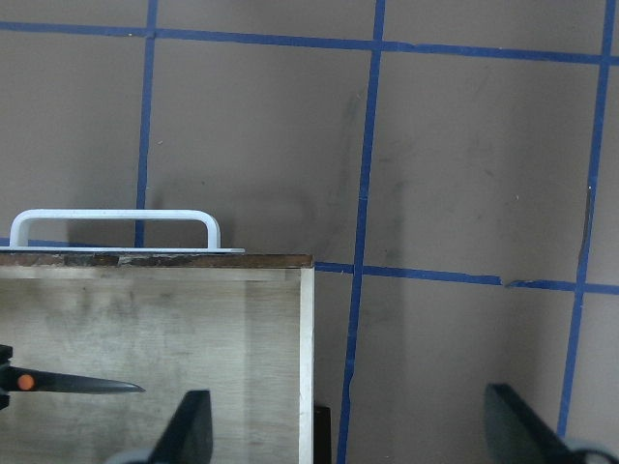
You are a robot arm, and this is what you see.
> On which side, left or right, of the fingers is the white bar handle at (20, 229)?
left
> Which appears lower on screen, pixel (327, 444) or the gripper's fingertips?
pixel (327, 444)
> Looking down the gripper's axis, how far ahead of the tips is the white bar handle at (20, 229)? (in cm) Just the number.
21.0
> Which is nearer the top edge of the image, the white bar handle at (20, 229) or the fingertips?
the white bar handle at (20, 229)
